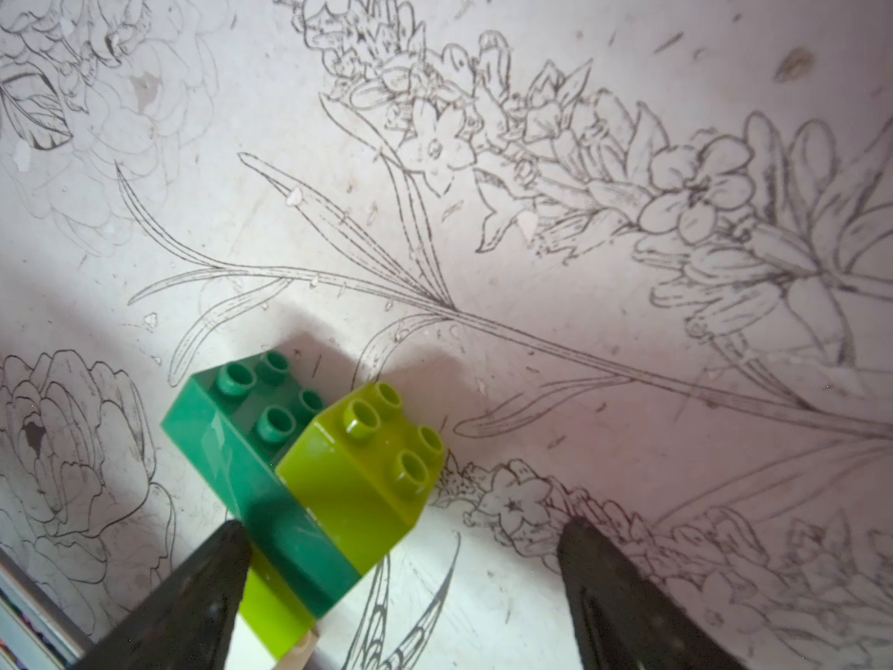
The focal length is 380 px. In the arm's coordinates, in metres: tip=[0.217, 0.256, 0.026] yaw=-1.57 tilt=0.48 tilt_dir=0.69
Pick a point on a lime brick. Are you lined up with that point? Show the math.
Lime brick: pixel (359, 467)
Spot straight below the gripper: (428, 498)
Error right in the image ~ -0.008 m
Error up in the image ~ 0.022 m
Image right, in the arm's axes = (cos(yaw), sin(yaw)) = (cos(-1.57), sin(-1.57)) = (0.001, -1.000)
Image up, in the arm's axes = (-sin(yaw), cos(yaw)) = (1.000, 0.001)
Move = error right * image right + error up * image up = -0.008 * (0.001, -1.000) + 0.022 * (1.000, 0.001) = (0.022, 0.008) m
New position = tip + move = (0.217, 0.256) + (0.022, 0.008) = (0.239, 0.264) m
Distance to move = sqrt(0.022**2 + 0.008**2) = 0.023 m
Lined up (within 0.02 m)? 0.023 >= 0.02, so no
